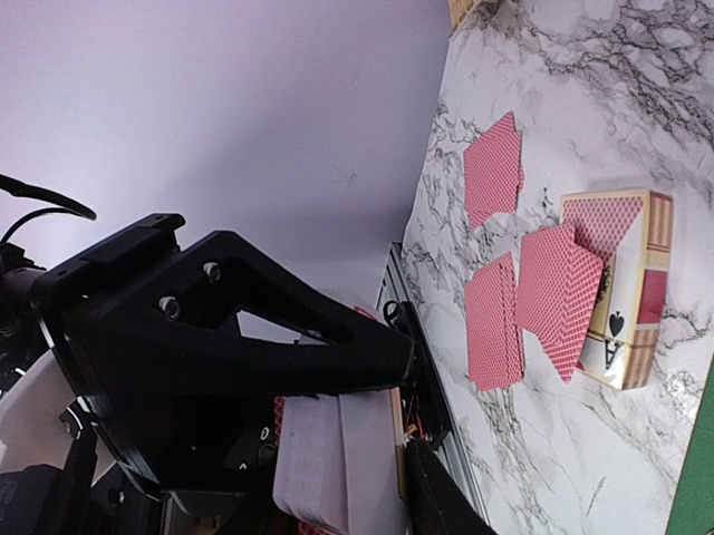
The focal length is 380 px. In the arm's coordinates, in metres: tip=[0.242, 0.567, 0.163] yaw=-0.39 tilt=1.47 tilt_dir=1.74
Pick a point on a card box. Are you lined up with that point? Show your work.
Card box: at (626, 284)
Spot straight below the gripper: (352, 458)
Offset right in the picture ≈ 0.006 m
Offset up in the picture ≈ 0.060 m
Picture right, in the arm's axes = (cos(yaw), sin(yaw)) = (cos(-0.39), sin(-0.39)) = (0.925, -0.380)
Picture up, in the arm's axes = (-sin(yaw), cos(yaw)) = (0.380, 0.925)
Move = offset right * picture right + offset up * picture up = 0.006 * (0.925, -0.380) + 0.060 * (0.380, 0.925) = (0.028, 0.053) m
Target = tip + move = (0.242, 0.567) + (0.028, 0.053) = (0.270, 0.620) m
Length of the move = sqrt(0.028^2 + 0.053^2) = 0.060 m
Lined up (within 0.02 m)? 0.060 >= 0.02, so no
